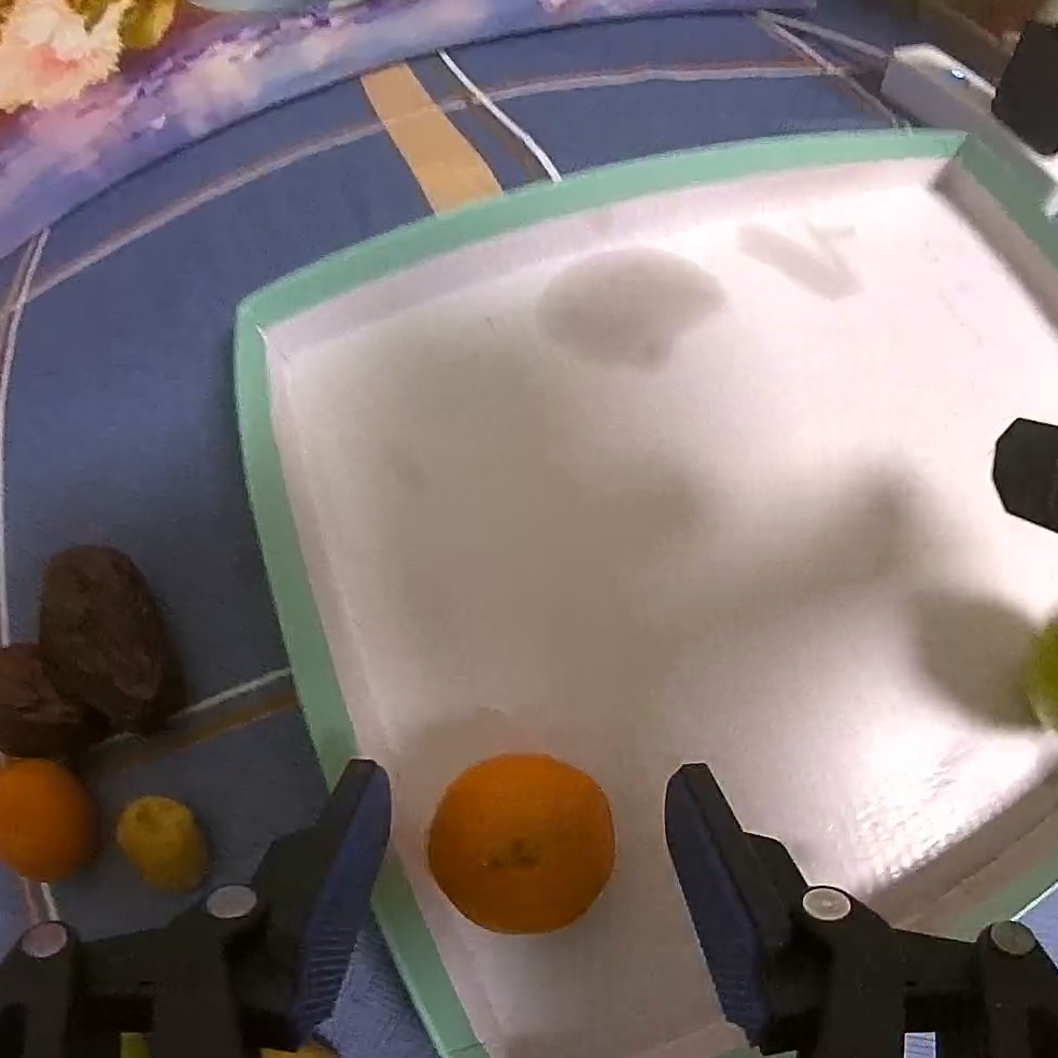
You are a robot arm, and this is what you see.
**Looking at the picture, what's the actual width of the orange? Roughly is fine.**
0.04 m.

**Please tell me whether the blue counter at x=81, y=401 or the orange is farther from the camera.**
The blue counter.

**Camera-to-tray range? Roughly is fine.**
0.15 m.

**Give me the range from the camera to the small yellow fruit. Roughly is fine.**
0.14 m.

